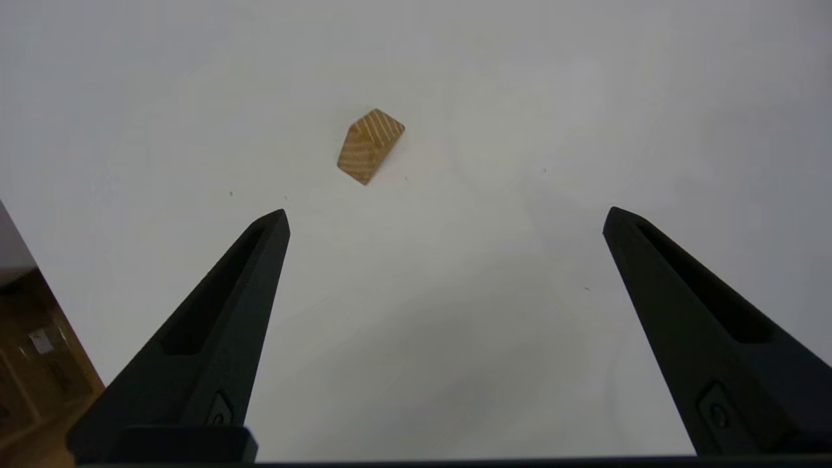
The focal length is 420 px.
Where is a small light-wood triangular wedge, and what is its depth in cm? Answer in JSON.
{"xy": [369, 146], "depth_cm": 26.1}
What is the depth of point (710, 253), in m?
0.281
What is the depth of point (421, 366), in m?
0.278
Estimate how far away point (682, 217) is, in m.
0.282
